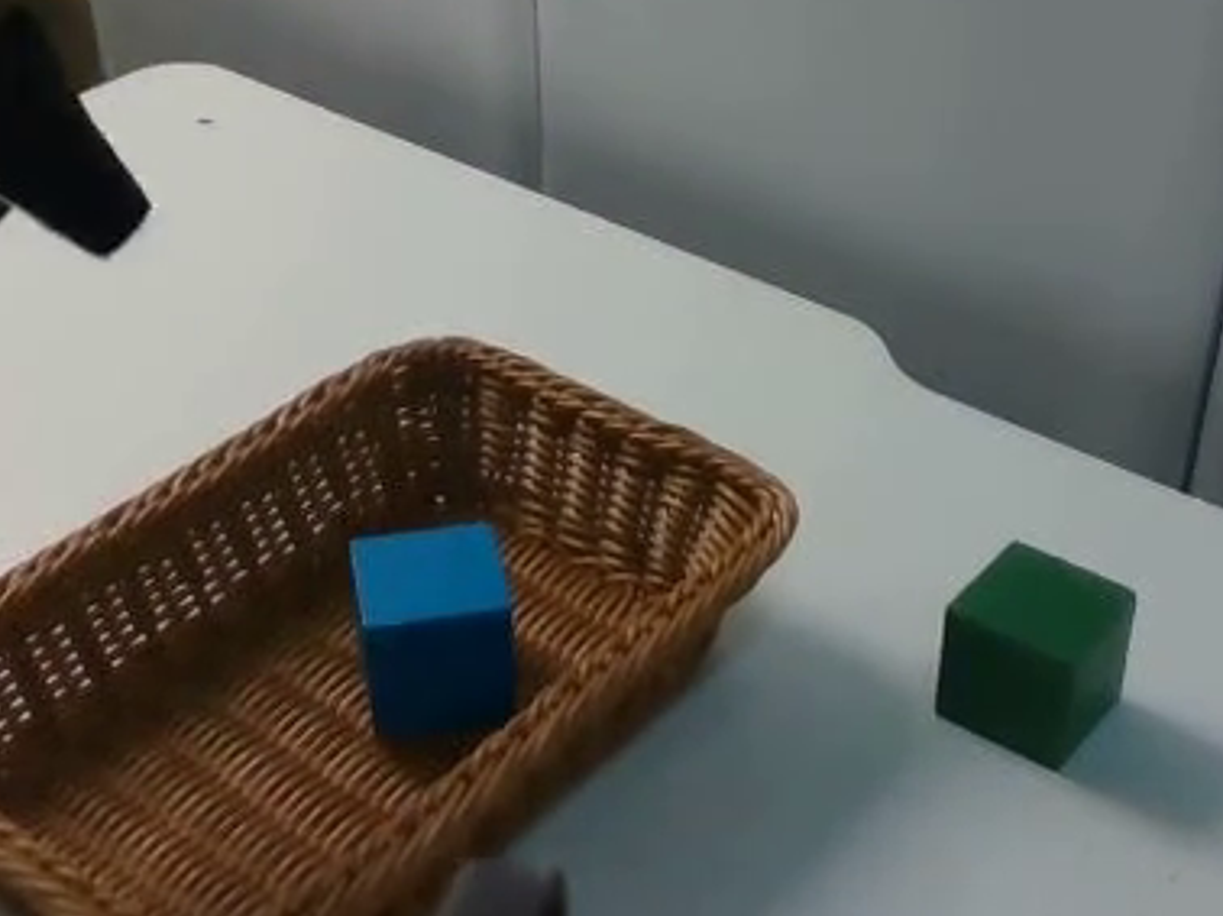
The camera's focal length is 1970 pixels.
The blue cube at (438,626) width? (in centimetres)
5.2 centimetres
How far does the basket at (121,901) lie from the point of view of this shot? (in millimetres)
546 millimetres
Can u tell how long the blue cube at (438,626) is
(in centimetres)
7.3 centimetres
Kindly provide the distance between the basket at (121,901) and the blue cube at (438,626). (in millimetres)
152 millimetres
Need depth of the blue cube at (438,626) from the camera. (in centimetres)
65.8 centimetres
